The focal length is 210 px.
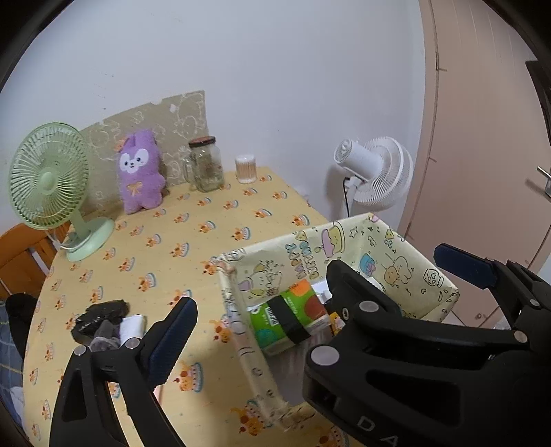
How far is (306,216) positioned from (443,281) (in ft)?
0.985

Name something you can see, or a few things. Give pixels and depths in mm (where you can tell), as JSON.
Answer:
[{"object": "small white pack", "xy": [133, 327], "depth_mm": 211}, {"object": "glass jar", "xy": [207, 164]}, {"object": "yellow cartoon-print fabric box", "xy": [406, 261], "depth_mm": 199}, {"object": "purple plush toy", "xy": [139, 171], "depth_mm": 437}, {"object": "green desk fan", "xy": [52, 182]}, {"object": "dark crumpled cloth", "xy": [100, 316]}]

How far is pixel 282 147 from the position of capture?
67.7cm

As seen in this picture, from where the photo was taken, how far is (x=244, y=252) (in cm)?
19.9

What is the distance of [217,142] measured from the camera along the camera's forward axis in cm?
58.0

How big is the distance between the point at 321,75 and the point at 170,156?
22.53 inches

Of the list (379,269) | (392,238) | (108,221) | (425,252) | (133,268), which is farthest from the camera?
(425,252)

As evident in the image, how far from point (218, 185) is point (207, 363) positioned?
0.457 metres

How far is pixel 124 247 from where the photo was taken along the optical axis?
0.366 metres

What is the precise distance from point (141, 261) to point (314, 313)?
0.322m

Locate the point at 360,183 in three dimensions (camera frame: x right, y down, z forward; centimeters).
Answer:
(29.2, -20.2, 69.3)

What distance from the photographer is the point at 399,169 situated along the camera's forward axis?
0.567 meters

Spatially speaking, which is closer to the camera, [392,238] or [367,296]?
[367,296]

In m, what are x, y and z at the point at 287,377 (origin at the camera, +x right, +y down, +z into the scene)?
(0.009, 0.130, 0.171)

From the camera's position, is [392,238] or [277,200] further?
[277,200]

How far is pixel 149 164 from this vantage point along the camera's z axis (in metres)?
0.449

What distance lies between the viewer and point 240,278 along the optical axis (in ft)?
0.699

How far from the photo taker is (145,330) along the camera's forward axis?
22.8 centimetres
